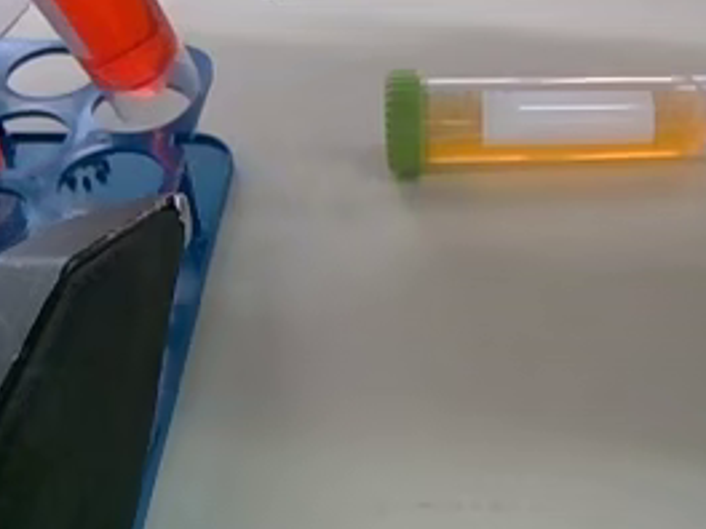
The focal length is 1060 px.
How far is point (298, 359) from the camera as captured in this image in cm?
30.8

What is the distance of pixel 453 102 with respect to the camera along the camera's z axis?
346mm

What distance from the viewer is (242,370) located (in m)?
0.308

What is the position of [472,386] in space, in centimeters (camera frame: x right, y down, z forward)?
(3.3, 3.3, 29.4)

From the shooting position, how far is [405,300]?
32.0 cm

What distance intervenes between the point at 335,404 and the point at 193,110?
0.315ft

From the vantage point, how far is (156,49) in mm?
299

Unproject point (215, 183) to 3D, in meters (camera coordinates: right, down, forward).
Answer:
(-0.044, -0.027, 0.345)

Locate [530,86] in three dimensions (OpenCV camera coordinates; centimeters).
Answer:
(5.9, -5.9, 34.5)

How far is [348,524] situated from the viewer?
0.878ft

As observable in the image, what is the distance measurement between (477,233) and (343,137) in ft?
0.227

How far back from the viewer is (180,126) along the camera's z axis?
0.314 meters

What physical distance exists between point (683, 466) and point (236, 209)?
16.7 centimetres

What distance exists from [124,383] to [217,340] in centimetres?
23.1

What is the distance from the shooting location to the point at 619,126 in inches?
13.35

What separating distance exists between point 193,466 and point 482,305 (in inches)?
3.70

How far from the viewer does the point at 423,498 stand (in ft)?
0.888
